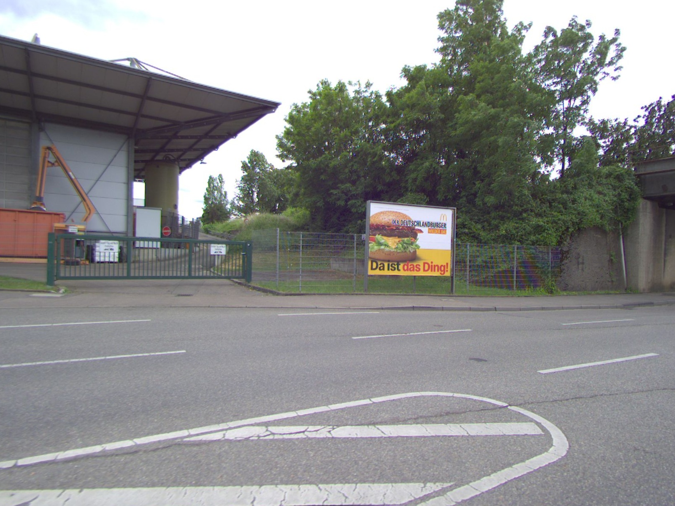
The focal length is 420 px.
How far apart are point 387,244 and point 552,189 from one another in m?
10.7

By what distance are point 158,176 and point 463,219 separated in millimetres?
23085

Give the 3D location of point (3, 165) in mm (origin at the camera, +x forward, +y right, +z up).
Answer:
(23702, -18974, 4763)

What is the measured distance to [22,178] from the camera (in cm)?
2423

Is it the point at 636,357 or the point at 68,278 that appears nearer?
the point at 636,357

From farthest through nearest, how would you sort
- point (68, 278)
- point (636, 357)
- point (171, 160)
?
1. point (171, 160)
2. point (68, 278)
3. point (636, 357)

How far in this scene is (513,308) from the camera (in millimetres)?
13491

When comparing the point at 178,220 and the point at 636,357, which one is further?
the point at 178,220

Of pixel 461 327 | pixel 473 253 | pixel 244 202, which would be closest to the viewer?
pixel 461 327

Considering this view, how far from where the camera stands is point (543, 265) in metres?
18.6

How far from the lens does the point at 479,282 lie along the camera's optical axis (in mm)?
19093

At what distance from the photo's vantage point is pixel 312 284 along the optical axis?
16661mm

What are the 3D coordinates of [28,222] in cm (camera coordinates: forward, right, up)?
(2162, -1603, 149)

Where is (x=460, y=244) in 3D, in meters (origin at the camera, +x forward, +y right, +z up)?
(20.94, 6.20, 0.40)

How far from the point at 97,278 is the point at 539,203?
19565 mm

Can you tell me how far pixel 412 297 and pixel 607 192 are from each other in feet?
42.0

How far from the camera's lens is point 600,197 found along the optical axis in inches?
786

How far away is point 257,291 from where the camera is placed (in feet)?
47.1

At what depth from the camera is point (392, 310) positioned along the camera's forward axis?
11.9m

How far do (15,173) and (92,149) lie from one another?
13.8ft

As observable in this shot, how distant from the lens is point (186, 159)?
38.7 meters

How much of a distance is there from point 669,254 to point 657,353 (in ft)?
62.6
